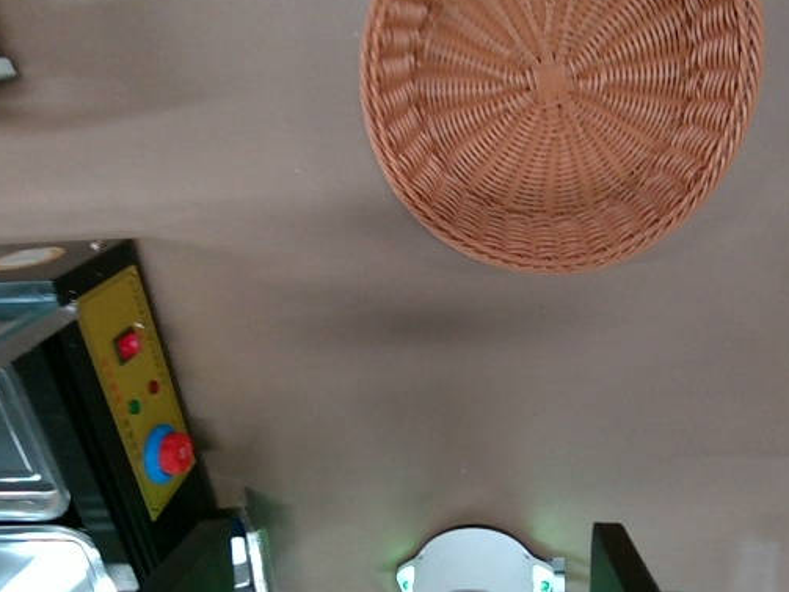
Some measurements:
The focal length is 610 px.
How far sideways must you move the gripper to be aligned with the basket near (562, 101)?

9.6 centimetres to the right

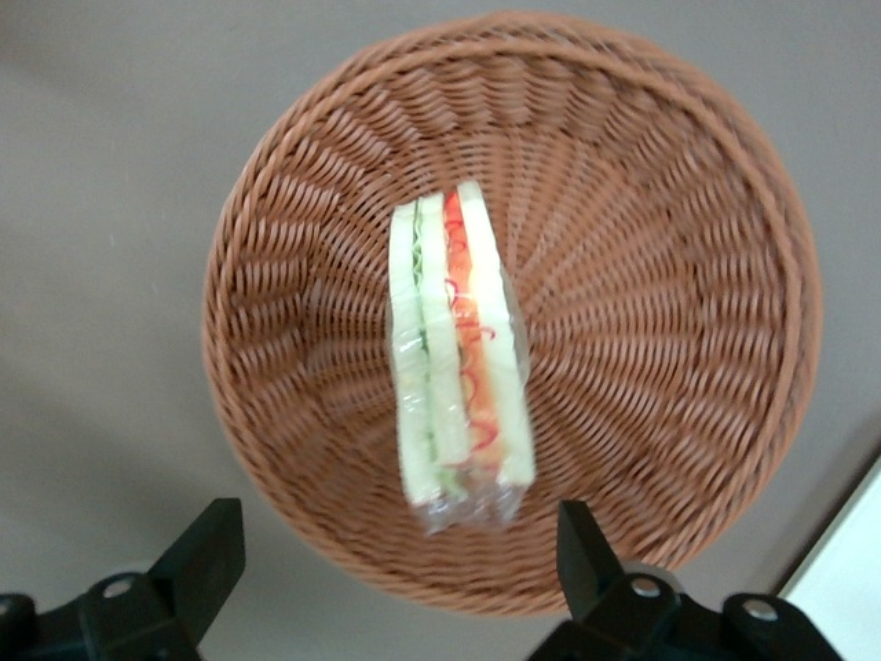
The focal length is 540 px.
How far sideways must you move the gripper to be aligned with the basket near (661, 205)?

12.5 centimetres to the right

